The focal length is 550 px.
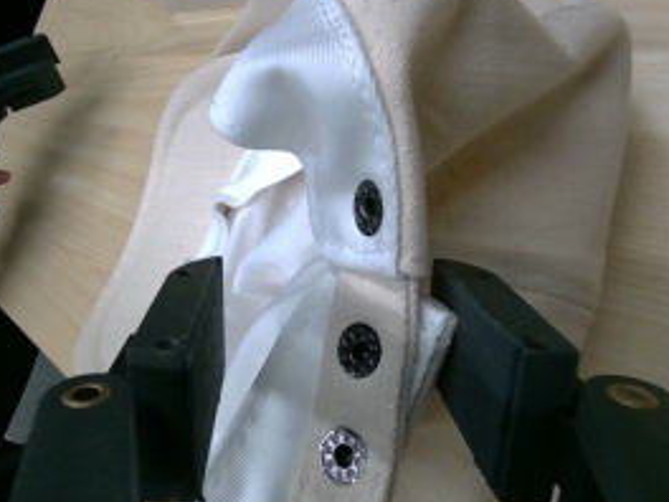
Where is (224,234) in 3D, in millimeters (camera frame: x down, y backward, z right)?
(-8, -255, -52)

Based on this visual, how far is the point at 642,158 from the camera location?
17.3cm

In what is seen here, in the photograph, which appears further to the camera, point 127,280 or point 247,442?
point 127,280

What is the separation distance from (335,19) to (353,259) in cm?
4.0

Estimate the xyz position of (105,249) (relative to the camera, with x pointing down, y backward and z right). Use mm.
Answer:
(-1, -344, -149)

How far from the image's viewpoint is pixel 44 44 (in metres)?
0.37

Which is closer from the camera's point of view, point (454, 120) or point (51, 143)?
point (454, 120)

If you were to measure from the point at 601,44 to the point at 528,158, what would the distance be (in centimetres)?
3.4

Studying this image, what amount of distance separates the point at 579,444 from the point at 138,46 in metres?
0.40

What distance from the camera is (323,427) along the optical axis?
0.287 ft

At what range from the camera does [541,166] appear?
0.13 m

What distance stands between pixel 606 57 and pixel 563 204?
3.8 cm

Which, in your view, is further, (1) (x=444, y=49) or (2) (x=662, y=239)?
(2) (x=662, y=239)

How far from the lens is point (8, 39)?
1101 millimetres

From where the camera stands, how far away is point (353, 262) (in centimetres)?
9.6

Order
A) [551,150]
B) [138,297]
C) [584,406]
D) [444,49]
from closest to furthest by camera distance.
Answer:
[584,406]
[444,49]
[551,150]
[138,297]

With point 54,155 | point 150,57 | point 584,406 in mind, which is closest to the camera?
point 584,406

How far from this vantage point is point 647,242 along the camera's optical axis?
166 millimetres

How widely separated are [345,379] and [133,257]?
0.26m

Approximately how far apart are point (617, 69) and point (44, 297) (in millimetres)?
372

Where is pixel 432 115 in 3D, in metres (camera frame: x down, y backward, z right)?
(-0.024, -0.099, 0.017)

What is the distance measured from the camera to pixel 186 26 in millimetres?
358

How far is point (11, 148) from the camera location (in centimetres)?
49.3
